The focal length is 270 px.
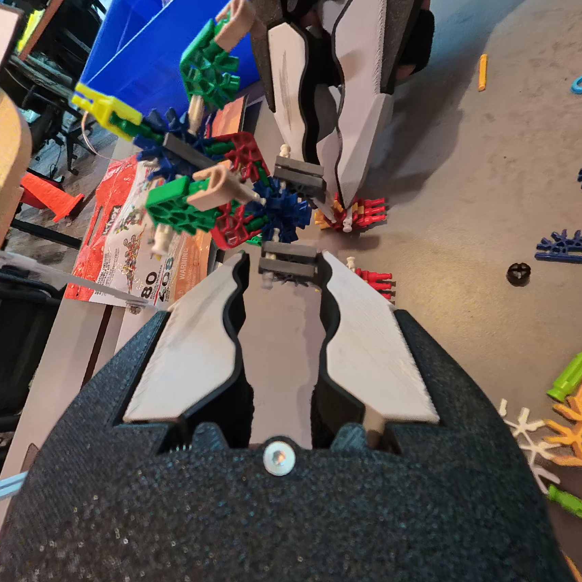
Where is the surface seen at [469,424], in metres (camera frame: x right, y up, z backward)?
(0.039, -0.029, -0.063)

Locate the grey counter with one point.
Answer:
(488, 204)

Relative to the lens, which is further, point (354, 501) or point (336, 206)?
point (336, 206)

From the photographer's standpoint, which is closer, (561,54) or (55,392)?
(561,54)

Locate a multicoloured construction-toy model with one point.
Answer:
[226,183]

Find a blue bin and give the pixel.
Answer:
[170, 44]

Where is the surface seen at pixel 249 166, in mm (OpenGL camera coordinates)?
(-21, 63, -135)

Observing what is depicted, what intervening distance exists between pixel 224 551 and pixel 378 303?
0.077m

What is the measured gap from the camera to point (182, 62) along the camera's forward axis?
4.16 inches

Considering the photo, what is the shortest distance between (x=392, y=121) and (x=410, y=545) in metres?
0.240

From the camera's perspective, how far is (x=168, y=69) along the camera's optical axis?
301 mm

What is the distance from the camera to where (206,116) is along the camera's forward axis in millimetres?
317

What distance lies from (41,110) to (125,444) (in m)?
4.167

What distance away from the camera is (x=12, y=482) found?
18.5 cm

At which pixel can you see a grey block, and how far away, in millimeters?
(287, 266), 136 millimeters

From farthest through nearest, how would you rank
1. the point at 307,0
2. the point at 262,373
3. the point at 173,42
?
1. the point at 173,42
2. the point at 262,373
3. the point at 307,0

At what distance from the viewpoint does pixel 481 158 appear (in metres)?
0.166

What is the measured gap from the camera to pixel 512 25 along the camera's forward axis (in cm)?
17.6

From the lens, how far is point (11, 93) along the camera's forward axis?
2497mm

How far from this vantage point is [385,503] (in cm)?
4.7

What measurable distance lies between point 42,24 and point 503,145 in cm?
242.0
